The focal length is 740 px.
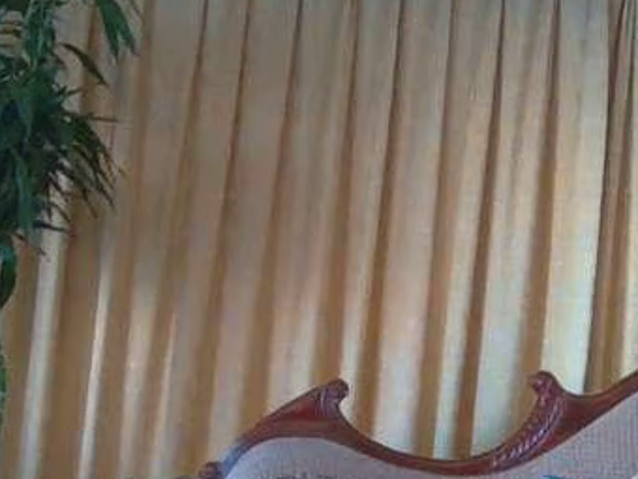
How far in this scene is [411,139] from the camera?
258.2 cm

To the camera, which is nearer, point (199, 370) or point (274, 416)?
point (274, 416)

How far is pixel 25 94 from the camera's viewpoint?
5.834 ft

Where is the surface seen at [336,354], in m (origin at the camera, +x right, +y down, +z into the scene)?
(0.061, 0.394, 2.504)

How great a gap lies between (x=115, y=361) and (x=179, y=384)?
0.773 ft

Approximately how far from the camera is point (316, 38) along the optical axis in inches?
104.16

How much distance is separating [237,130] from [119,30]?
532mm

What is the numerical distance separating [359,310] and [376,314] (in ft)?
0.20

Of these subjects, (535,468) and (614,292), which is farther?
(614,292)

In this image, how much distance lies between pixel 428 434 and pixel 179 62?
155.1cm

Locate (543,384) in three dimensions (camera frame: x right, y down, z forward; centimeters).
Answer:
(59.9, 38.6, 193.2)

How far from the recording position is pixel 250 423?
97.70 inches

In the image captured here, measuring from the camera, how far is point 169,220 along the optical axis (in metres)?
2.59

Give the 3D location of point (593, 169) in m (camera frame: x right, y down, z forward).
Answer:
(0.927, -0.231, 2.506)

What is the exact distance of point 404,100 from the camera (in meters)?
2.60

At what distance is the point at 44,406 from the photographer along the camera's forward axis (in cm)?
251.1

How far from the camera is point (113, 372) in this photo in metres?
2.53

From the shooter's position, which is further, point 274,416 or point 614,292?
point 614,292

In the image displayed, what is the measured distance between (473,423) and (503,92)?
44.78 inches

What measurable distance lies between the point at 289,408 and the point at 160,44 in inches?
55.68

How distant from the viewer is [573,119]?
2.55m
